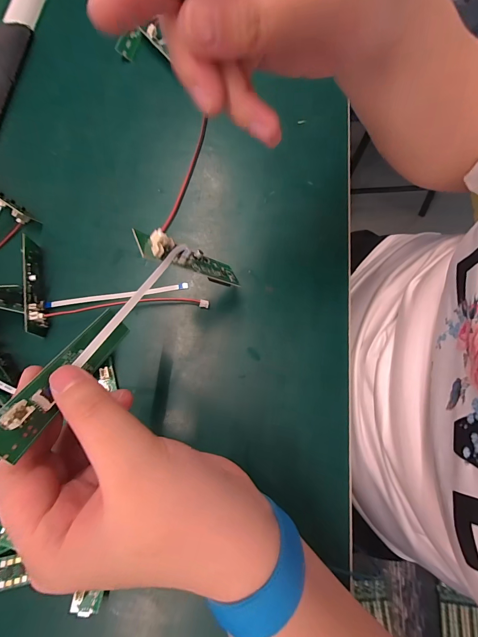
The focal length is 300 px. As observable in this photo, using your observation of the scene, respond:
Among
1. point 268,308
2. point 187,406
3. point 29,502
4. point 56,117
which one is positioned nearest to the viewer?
point 29,502

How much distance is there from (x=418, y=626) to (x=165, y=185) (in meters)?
0.69

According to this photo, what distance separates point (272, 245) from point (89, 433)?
202 millimetres

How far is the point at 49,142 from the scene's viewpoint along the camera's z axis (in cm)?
28.7

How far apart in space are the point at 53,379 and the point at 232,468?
93mm

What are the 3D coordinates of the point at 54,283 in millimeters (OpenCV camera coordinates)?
(-157, -30, 250)

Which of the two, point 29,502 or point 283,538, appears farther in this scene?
point 283,538

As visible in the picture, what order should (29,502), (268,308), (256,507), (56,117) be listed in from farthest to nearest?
(56,117) > (268,308) > (256,507) > (29,502)

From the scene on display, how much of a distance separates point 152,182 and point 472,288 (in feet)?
0.85

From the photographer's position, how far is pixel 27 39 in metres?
0.31

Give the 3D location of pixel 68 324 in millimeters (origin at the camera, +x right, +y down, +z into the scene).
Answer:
(-137, 5, 237)

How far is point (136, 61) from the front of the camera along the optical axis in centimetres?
31.1

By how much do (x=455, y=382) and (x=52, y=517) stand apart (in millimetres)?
206

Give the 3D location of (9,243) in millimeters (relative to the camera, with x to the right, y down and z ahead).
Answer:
(-201, -66, 256)

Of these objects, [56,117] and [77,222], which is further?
[56,117]

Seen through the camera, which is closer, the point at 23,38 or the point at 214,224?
the point at 214,224

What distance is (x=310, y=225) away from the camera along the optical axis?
26.6 cm

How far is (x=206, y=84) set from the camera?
0.380 ft

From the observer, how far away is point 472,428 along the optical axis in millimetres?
153

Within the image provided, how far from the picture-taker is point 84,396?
11.6 centimetres

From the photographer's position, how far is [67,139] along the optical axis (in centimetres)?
29.2

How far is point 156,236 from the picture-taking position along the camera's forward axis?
0.559 feet

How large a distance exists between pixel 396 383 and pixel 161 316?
0.668 ft
